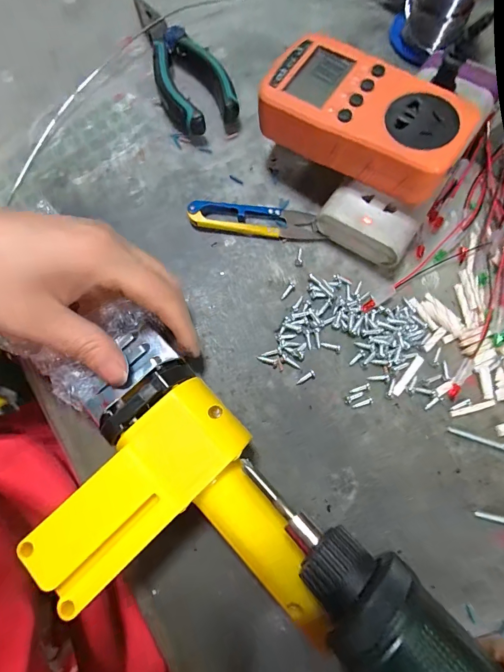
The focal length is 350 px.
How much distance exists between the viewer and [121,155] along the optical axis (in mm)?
274

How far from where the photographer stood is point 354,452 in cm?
22.2

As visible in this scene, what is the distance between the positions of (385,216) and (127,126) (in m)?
0.22

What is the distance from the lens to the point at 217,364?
23.6cm

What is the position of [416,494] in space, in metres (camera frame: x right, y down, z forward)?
(0.103, 0.099, 0.217)

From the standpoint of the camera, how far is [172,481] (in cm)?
17.0

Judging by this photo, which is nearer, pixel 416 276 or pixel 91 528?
pixel 91 528

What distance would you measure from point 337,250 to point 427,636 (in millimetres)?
215

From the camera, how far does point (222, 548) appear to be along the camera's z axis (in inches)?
8.15

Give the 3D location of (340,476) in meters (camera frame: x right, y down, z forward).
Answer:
(0.055, 0.088, 0.218)

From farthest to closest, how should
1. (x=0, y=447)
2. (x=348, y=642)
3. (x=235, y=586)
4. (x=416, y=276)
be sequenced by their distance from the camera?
(x=0, y=447) → (x=416, y=276) → (x=235, y=586) → (x=348, y=642)

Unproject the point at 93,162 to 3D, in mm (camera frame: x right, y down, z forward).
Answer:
(-124, -136, 271)

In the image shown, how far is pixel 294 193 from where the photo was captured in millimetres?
268

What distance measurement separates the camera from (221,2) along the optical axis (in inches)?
12.07

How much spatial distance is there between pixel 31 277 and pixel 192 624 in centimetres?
20.7

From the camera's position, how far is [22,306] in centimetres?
15.8

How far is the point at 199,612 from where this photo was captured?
20.1cm

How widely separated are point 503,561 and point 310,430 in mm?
135

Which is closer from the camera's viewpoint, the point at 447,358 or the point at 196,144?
the point at 447,358

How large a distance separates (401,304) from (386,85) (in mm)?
138

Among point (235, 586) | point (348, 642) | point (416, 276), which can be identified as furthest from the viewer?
point (416, 276)

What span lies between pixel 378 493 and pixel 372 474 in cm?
1.2
